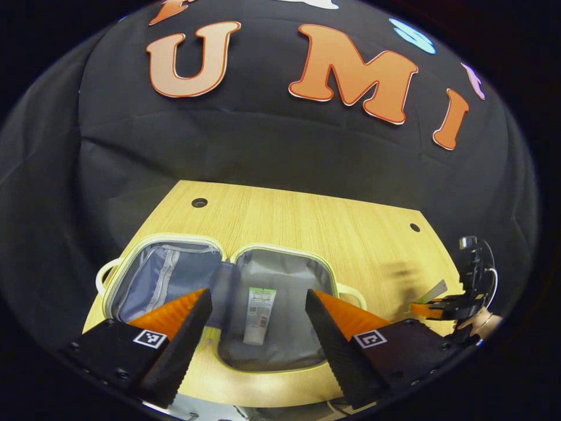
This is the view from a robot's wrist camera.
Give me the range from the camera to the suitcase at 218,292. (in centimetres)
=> About 30.1 centimetres
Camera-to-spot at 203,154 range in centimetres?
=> About 61.0 centimetres
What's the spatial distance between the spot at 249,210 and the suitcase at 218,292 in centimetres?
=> About 38.0 centimetres
